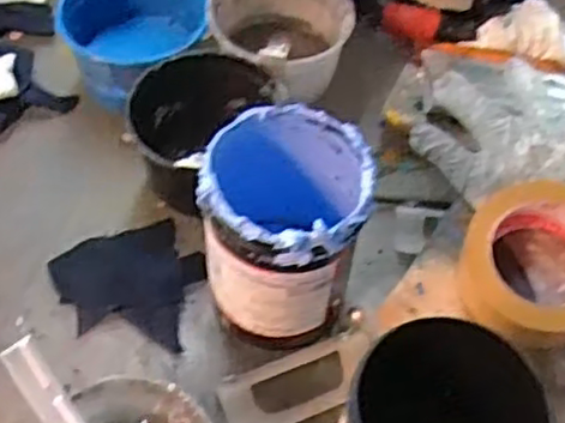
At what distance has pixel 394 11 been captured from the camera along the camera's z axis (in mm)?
767

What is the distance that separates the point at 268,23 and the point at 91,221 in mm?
245

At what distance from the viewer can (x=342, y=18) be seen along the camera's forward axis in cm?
72.8

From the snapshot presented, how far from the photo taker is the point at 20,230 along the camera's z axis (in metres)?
0.656

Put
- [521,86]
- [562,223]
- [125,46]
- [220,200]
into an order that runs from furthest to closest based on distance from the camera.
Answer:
1. [125,46]
2. [521,86]
3. [562,223]
4. [220,200]

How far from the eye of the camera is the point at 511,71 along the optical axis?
0.672 metres

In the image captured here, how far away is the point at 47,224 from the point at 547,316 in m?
0.390

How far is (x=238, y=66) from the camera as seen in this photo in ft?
2.253

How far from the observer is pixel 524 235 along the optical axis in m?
0.594

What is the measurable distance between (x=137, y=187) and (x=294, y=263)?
234 millimetres

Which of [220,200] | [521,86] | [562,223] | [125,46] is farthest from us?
[125,46]

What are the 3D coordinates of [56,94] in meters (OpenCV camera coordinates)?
(-0.201, -0.105, 0.729)

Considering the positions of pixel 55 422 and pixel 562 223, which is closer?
pixel 55 422

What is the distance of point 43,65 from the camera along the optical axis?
739 millimetres

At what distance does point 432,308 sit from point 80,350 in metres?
0.261

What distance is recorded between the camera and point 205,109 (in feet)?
2.288

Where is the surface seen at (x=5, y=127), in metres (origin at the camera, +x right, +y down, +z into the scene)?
(-0.239, -0.072, 0.704)

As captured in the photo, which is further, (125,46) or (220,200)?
(125,46)

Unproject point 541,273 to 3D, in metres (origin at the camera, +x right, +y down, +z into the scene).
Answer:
(0.188, 0.045, 0.591)

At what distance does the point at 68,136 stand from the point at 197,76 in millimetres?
125

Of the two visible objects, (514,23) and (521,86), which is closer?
(521,86)

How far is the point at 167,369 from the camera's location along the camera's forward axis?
1.969ft

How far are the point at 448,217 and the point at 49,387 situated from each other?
312 millimetres
